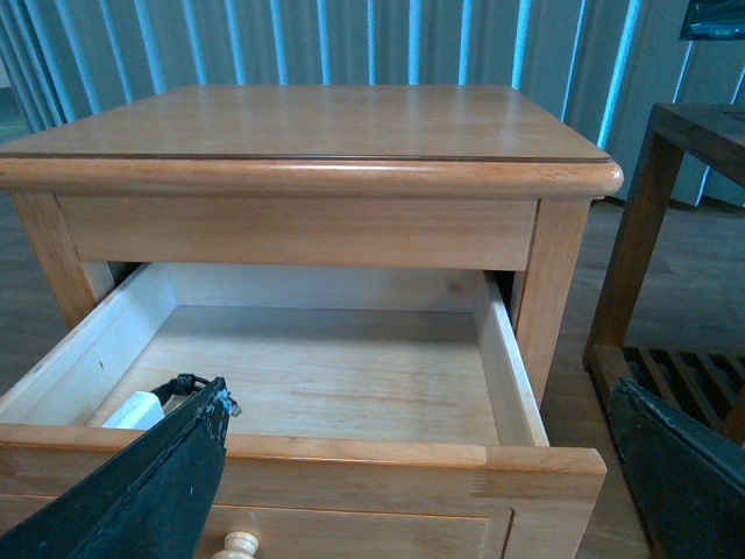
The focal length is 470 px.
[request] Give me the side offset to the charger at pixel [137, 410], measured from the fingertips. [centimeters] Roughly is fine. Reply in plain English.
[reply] 18 centimeters to the left, approximately.
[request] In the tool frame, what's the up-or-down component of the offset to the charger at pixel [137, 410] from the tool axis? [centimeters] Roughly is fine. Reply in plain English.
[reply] It's 18 centimeters down.
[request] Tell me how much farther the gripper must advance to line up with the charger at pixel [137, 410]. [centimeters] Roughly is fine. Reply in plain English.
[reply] It's 17 centimeters.
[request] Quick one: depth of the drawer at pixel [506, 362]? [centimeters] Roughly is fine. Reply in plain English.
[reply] Around 33 centimeters.
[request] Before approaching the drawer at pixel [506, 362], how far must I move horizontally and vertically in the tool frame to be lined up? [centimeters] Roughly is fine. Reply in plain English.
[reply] You'd move 9 centimeters to the right and 15 centimeters down.
